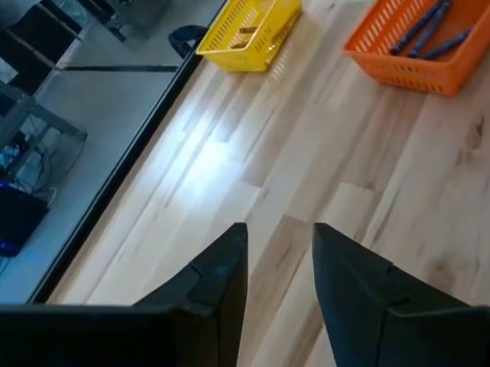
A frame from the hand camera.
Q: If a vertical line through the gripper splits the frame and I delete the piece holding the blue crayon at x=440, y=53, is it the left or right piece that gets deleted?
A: Right.
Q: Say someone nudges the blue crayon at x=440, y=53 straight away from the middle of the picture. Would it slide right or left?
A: Right.
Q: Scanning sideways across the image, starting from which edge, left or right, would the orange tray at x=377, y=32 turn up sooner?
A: Right.
